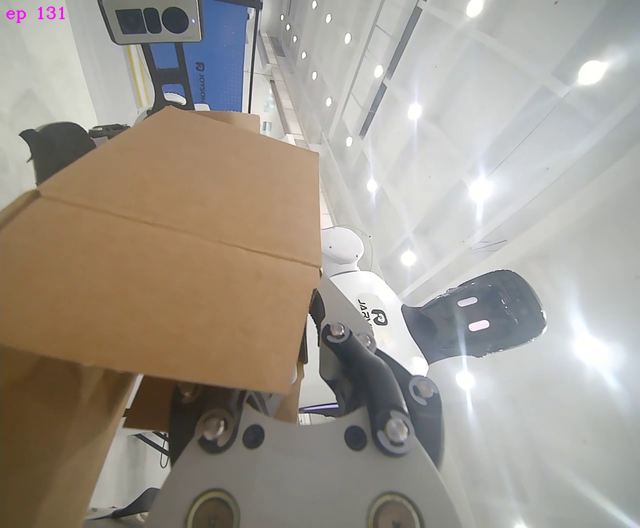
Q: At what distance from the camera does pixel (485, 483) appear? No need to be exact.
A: 3.4 metres
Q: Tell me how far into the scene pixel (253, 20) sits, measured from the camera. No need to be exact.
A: 2.1 metres
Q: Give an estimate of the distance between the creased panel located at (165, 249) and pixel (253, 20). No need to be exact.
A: 3.2 metres
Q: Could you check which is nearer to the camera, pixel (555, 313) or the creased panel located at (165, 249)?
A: The creased panel located at (165, 249)
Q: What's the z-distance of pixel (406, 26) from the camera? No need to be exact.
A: 4.0 metres
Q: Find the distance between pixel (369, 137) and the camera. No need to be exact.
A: 5.4 metres
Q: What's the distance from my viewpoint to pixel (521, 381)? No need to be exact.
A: 3.2 metres
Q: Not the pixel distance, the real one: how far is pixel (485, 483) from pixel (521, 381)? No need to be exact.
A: 1.8 metres
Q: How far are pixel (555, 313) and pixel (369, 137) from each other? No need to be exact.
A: 4.8 metres
